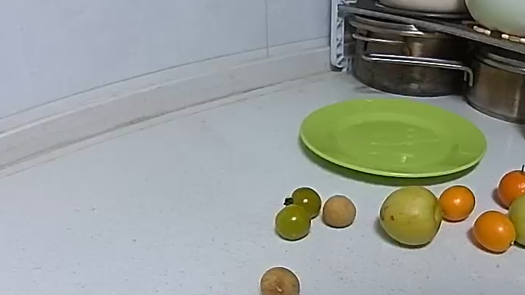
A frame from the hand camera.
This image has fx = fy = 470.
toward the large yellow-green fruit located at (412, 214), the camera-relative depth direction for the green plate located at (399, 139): closer
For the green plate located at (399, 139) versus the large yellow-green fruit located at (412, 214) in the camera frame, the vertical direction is up.
